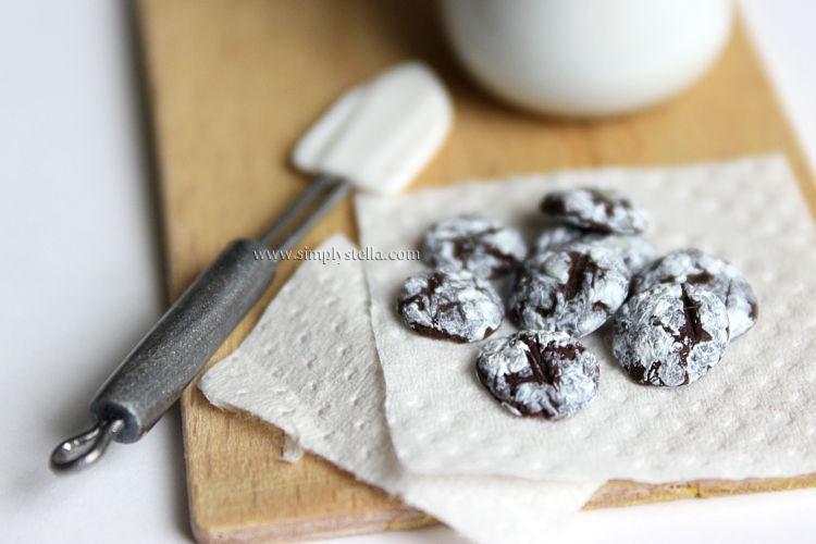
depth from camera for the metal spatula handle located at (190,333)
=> That's 8.5 cm.
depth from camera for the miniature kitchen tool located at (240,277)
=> That's 8.9 cm.
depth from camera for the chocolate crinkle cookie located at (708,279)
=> That's 8.8 cm.
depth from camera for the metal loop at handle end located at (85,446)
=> That's 8.3 cm.
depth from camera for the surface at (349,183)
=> That's 10.0 cm.
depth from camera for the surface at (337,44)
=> That's 11.3 cm.
